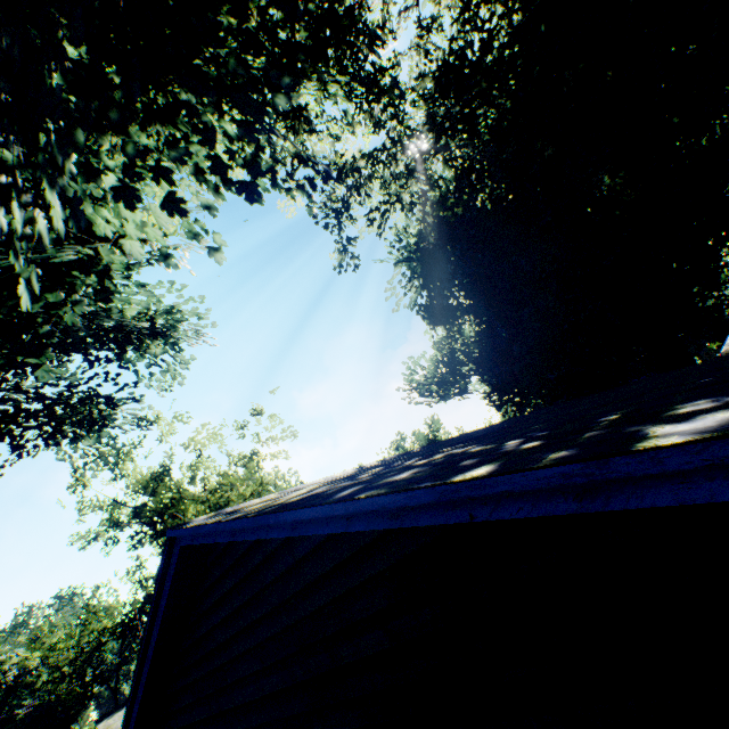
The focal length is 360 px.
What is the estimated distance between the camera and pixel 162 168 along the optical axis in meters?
4.70

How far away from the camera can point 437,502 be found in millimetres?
1860

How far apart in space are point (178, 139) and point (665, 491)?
5958mm

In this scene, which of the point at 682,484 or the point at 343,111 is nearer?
the point at 682,484

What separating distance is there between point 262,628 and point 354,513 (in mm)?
2896

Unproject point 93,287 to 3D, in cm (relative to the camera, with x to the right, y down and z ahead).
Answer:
(-1215, -345, 1638)

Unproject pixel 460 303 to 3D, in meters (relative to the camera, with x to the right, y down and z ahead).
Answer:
(4.59, -2.90, 17.38)

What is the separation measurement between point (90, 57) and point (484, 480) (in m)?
6.76

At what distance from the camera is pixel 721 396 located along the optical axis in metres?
1.97

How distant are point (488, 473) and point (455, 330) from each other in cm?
1851

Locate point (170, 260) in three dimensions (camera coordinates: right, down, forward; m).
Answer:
(-3.49, -1.87, 6.55)

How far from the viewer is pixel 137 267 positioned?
2061 centimetres

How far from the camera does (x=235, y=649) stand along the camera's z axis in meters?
4.52

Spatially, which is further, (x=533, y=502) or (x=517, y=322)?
(x=517, y=322)

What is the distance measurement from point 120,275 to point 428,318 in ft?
45.8

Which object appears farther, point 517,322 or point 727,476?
point 517,322

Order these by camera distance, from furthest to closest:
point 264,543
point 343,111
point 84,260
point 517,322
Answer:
1. point 517,322
2. point 84,260
3. point 343,111
4. point 264,543

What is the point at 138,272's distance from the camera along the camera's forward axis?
2461 centimetres

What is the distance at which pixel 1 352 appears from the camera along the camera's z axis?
38.8ft

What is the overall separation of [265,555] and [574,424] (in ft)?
11.0

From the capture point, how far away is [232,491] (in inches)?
1046

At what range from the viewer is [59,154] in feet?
12.7

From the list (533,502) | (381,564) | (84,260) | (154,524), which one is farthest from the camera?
(154,524)
